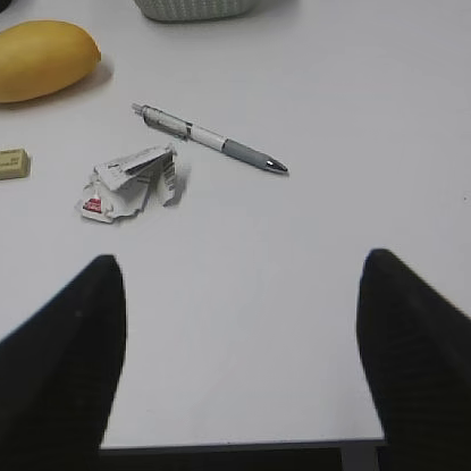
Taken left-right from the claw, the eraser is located 7 in left.
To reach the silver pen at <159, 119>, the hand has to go left.
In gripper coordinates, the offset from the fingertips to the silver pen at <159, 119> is 2 in left, 3 in down and 13 in forward.
